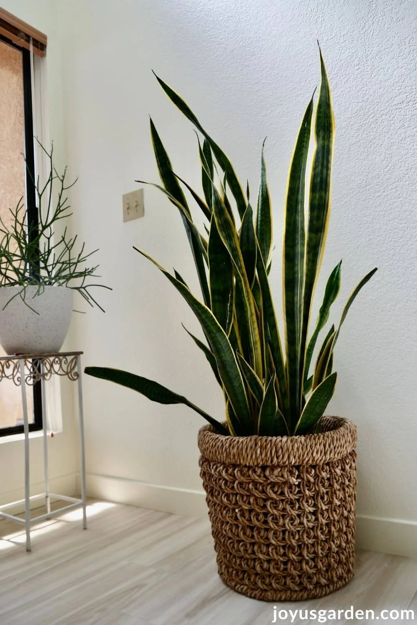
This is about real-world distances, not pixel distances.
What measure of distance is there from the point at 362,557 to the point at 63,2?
2197 millimetres

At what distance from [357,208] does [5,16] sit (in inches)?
56.4

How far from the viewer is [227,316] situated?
1.17 m

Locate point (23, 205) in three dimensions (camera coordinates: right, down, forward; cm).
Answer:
(-62, -36, 173)

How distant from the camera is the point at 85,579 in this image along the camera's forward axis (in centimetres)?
121

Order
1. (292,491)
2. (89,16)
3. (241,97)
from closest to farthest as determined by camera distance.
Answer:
(292,491) < (241,97) < (89,16)

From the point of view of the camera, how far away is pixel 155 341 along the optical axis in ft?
5.72

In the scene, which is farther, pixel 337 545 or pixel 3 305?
pixel 3 305

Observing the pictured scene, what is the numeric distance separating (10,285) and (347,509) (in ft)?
3.53

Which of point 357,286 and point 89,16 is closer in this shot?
point 357,286

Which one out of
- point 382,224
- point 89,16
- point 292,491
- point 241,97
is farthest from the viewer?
point 89,16

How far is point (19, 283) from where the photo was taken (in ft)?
4.82

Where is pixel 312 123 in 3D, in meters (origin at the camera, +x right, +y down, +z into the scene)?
(0.28, -0.52, 1.42)

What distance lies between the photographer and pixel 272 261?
1.48 m

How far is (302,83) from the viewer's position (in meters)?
1.43

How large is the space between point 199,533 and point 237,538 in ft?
1.48

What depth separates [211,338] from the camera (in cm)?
102

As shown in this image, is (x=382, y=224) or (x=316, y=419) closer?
(x=316, y=419)

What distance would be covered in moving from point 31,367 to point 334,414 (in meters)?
0.91

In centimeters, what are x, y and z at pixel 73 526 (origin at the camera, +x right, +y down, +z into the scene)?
(-42, 66, 159)

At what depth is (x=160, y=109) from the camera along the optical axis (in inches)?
69.0

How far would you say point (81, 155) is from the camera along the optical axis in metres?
1.99

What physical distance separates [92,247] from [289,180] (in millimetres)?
1056
